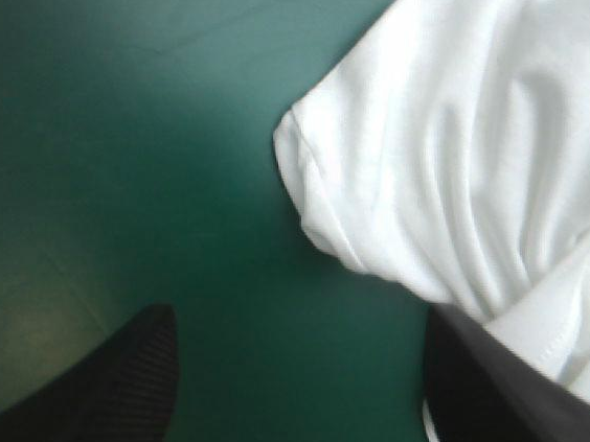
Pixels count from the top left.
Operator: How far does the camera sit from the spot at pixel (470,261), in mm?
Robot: 168mm or so.
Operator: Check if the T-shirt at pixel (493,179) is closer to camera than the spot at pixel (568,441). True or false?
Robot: False
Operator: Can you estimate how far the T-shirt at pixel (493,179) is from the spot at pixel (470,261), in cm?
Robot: 2.8cm or so.
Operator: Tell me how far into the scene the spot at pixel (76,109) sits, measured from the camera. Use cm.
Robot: 16.0cm.
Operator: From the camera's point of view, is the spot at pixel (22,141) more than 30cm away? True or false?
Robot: False
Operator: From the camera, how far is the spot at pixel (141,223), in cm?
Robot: Close to 16.8cm.
